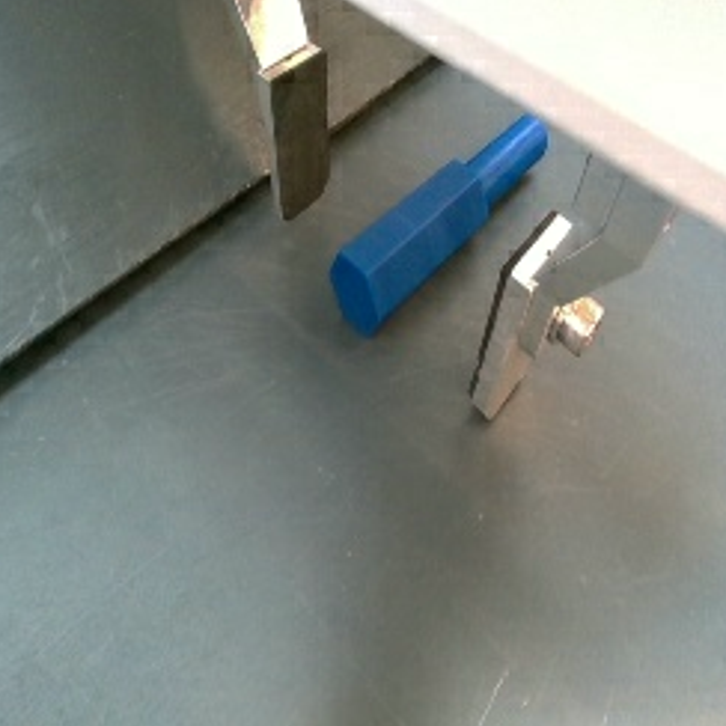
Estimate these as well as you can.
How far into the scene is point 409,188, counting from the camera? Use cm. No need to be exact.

19cm

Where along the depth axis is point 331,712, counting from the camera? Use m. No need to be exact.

0.10m

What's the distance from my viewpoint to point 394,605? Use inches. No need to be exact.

4in

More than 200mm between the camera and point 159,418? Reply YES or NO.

NO

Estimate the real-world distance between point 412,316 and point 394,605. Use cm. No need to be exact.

7cm

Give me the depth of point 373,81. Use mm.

212mm

